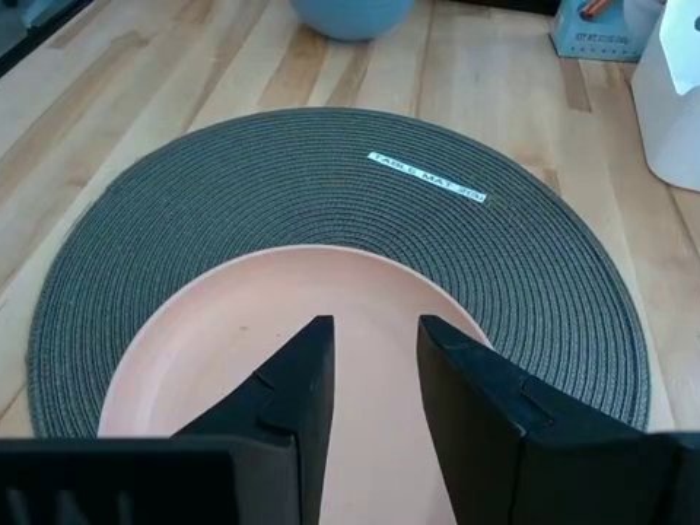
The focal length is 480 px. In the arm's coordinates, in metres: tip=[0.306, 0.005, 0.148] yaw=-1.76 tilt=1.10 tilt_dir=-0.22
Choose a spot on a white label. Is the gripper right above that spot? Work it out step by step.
White label: at (391, 162)
Spot straight below the gripper: (349, 514)
Gap right in the picture ≈ 0.033 m
Gap up in the picture ≈ 0.256 m
Picture right, in the arm's axes = (cos(yaw), sin(yaw)) = (cos(-1.76), sin(-1.76)) = (-0.188, -0.982)
Picture up, in the arm's axes = (-sin(yaw), cos(yaw)) = (0.982, -0.188)
Move = gap right · picture right + gap up · picture up = 0.033 · (-0.188, -0.982) + 0.256 · (0.982, -0.188) = (0.245, -0.081) m
New position = tip + move = (0.306, 0.005) + (0.245, -0.081) = (0.551, -0.076) m
Length of the move = √(0.245² + (-0.081)²) = 0.258 m
Lined up (within 0.02 m)? 0.258 ≥ 0.02, so no
